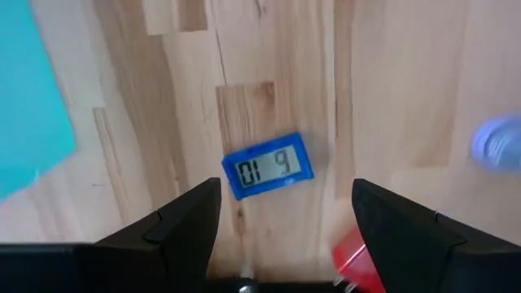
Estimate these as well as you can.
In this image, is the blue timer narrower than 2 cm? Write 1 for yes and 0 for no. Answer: 0
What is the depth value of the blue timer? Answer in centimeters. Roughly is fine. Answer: around 20 cm
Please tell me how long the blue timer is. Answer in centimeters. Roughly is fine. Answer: around 6 cm
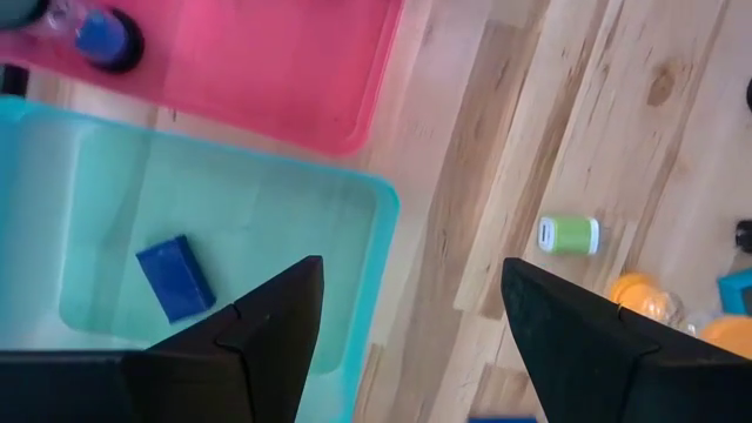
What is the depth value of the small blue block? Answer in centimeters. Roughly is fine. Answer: around 29 cm
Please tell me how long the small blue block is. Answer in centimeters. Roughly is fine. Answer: around 6 cm
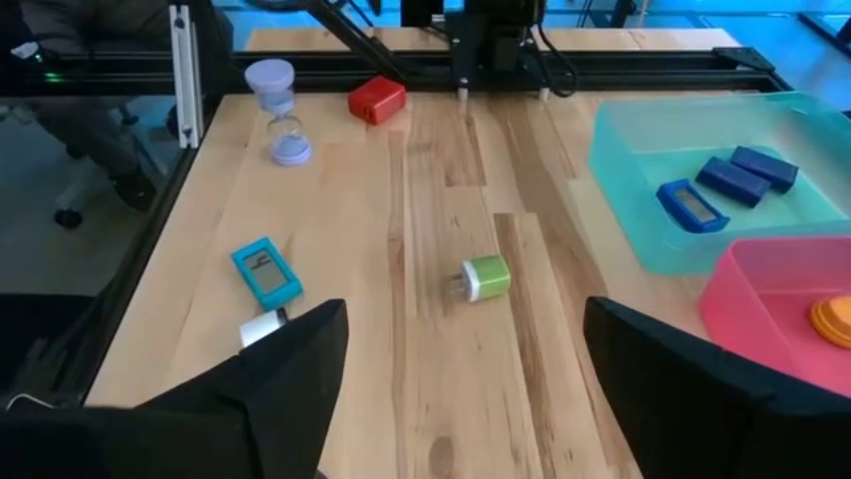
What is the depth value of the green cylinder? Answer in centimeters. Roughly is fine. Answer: around 35 cm
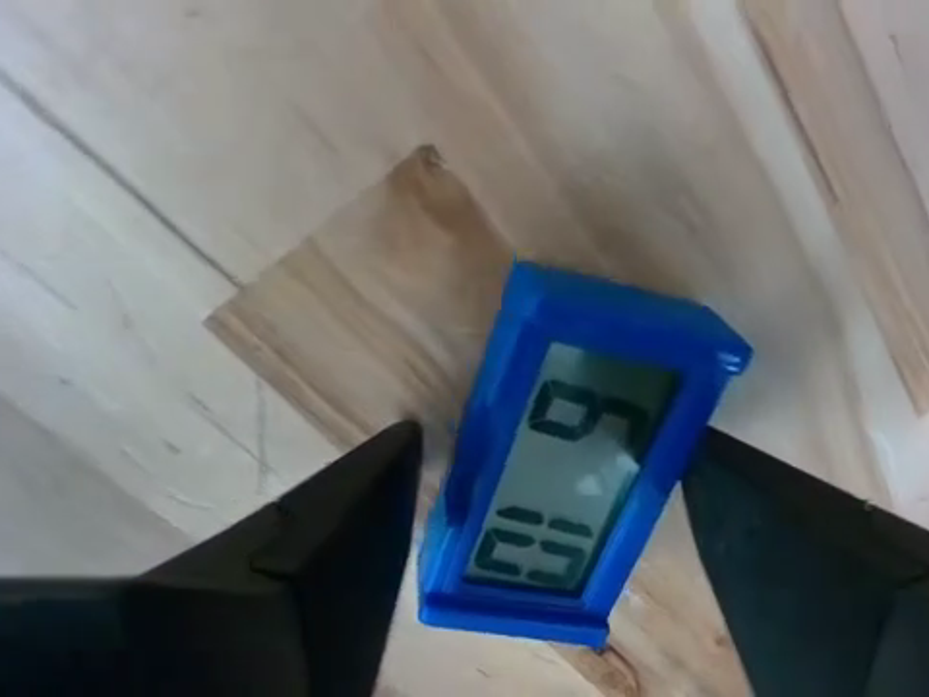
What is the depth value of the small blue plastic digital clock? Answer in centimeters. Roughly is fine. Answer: around 9 cm
